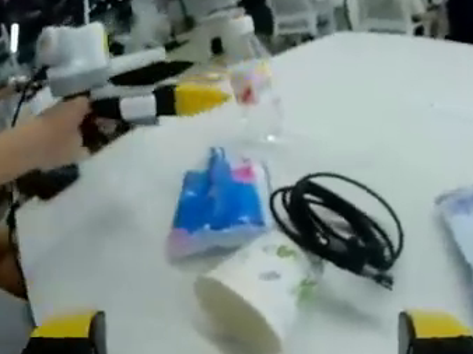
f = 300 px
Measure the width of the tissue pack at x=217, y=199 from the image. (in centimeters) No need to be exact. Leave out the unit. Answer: 10
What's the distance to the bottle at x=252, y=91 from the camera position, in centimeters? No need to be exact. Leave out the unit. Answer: 36
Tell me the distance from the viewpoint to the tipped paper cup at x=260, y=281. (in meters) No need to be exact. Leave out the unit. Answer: 0.16
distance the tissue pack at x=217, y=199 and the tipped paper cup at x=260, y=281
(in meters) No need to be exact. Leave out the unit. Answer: 0.14
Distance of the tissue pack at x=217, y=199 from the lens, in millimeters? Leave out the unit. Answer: 288
